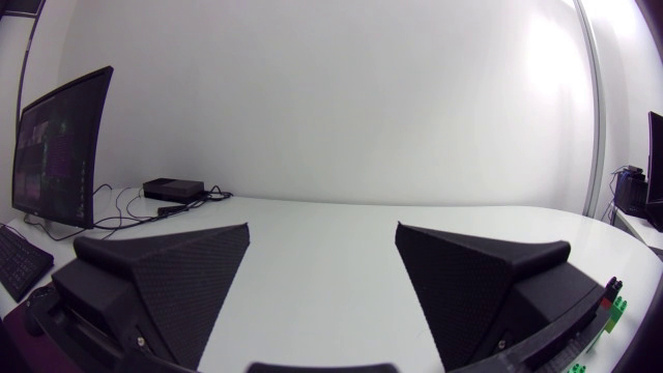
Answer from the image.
Depth estimate for the spot at pixel <433, 35>, please.

66.9 centimeters

Depth estimate for the spot at pixel <383, 72>, please.

71.5 centimeters

Depth estimate for the spot at pixel <220, 182>, please.

84.7 centimeters

Depth estimate for the spot at pixel <485, 137>, please.

71.8 centimeters

Depth estimate for the spot at pixel <335, 90>, please.

74.3 centimeters

